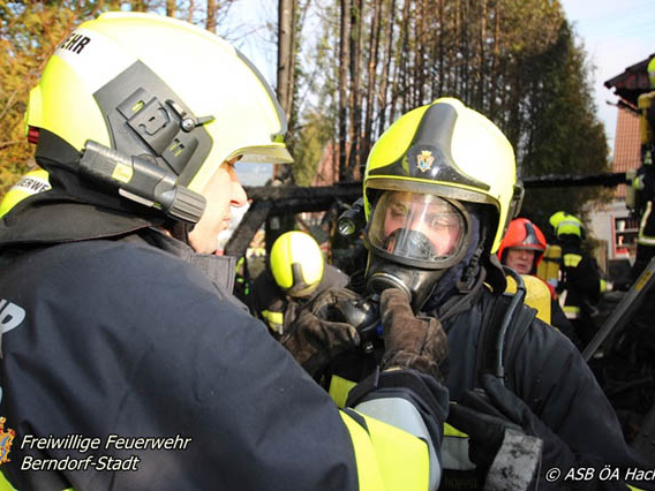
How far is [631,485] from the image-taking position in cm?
184

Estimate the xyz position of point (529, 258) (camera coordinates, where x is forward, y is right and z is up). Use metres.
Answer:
(5.72, 2.06, -0.13)

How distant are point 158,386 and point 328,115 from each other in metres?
13.6

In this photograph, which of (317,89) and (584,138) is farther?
(584,138)

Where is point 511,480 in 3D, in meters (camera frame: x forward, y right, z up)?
(1.59, 0.52, -0.66)

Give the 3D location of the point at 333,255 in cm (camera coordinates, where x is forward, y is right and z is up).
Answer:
(943, 11, -17)

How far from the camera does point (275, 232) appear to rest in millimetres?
8772

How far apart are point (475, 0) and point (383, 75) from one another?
5.16m

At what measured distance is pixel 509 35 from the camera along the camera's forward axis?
1691 centimetres

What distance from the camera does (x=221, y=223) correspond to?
1.58m

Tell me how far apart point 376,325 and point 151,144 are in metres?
1.19

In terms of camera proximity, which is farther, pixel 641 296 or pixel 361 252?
pixel 361 252

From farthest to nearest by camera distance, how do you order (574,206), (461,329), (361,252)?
(574,206) > (361,252) > (461,329)

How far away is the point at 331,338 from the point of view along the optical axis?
6.94 feet

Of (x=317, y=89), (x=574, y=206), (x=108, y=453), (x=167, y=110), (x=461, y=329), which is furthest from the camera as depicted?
(x=574, y=206)

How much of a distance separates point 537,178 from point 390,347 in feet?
23.4

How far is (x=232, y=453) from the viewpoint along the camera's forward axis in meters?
1.03

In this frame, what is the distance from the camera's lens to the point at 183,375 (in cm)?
103

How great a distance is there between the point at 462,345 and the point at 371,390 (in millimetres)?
724

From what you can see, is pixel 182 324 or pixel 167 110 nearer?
pixel 182 324

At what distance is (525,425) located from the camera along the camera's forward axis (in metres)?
1.70

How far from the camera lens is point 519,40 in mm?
17388

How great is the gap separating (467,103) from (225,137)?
47.9 feet
